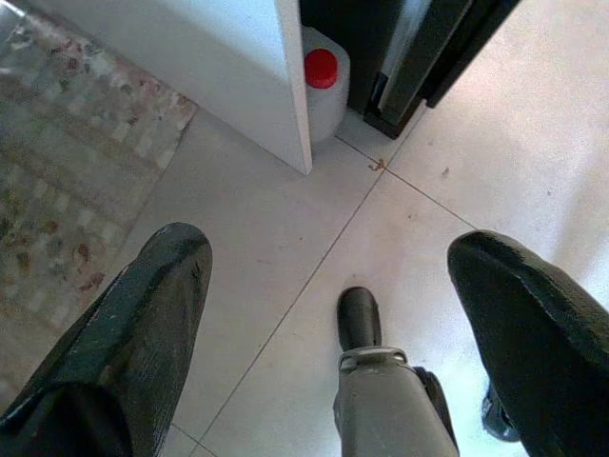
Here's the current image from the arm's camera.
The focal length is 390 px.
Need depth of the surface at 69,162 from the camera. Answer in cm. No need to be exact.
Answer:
From the viewpoint of this photo, the surface at 69,162 is 69 centimeters away.
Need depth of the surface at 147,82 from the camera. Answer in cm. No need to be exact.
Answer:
From the viewpoint of this photo, the surface at 147,82 is 69 centimeters away.
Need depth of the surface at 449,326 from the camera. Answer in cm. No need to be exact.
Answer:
From the viewpoint of this photo, the surface at 449,326 is 65 centimeters away.
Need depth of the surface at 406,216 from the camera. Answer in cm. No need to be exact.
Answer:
From the viewpoint of this photo, the surface at 406,216 is 66 centimeters away.
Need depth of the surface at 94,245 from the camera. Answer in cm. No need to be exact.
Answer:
From the viewpoint of this photo, the surface at 94,245 is 68 centimeters away.
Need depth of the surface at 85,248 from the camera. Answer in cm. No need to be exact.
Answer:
From the viewpoint of this photo, the surface at 85,248 is 68 centimeters away.
